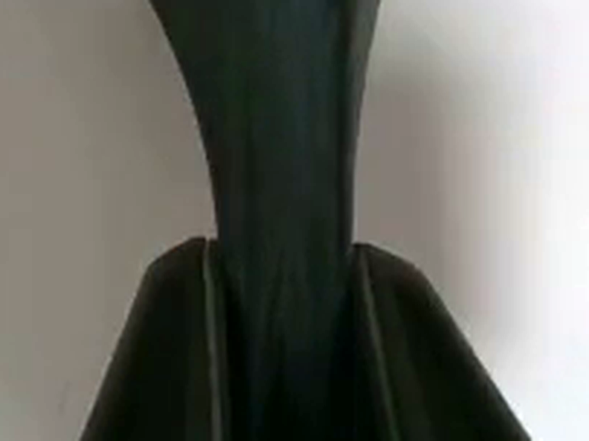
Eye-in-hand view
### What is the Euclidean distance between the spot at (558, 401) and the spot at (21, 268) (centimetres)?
About 9.7 centimetres.

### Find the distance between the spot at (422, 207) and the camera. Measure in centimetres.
About 16.5 centimetres.

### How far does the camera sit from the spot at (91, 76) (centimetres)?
About 15.1 centimetres.

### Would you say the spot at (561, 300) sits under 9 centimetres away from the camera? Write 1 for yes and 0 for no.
0

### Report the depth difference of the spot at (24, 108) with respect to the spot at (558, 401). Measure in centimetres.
About -2.3 centimetres.

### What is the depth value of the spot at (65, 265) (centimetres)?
About 15.3 centimetres.

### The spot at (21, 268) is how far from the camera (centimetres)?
About 15.2 centimetres.

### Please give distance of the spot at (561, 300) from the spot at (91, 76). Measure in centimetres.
About 9.0 centimetres.

